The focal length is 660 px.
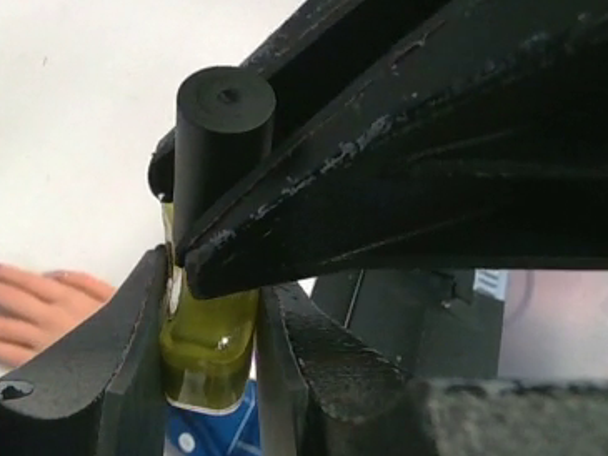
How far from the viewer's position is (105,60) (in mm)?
679

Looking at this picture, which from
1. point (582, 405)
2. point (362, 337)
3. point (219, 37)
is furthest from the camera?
point (219, 37)

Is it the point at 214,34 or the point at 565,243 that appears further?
the point at 214,34

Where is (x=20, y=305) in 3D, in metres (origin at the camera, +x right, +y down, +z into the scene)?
(-0.213, 0.059, 0.473)

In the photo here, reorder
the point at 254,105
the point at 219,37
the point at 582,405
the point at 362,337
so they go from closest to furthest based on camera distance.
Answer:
the point at 582,405 → the point at 254,105 → the point at 362,337 → the point at 219,37

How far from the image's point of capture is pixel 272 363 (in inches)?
4.43

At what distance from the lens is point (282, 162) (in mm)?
95

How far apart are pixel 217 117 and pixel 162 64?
0.640 metres

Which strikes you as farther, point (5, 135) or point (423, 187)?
point (5, 135)

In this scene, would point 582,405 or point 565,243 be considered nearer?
point 582,405

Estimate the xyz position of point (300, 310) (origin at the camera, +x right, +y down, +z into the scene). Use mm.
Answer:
(-1, 13, 109)

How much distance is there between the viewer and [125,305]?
10.7 centimetres

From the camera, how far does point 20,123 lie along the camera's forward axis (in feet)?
1.968

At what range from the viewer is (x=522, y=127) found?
0.096 metres

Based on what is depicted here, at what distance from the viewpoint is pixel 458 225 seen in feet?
0.372

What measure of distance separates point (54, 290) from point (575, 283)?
482 mm

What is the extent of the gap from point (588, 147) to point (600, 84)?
0.034 feet

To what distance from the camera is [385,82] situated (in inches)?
3.48

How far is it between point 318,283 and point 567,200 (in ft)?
1.560

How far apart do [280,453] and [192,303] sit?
36 mm

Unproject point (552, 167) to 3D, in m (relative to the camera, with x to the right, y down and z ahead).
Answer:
(0.035, -0.009, 0.098)

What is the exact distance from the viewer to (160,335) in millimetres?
123
